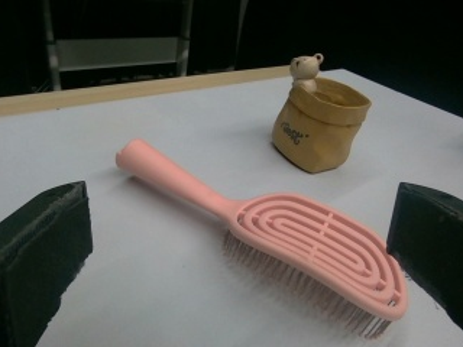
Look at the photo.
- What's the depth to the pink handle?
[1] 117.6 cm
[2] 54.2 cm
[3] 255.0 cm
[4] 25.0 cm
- 4
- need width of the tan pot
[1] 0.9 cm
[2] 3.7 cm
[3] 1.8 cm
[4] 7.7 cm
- 4
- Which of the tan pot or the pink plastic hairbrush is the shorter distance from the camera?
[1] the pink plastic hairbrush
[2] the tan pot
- 1
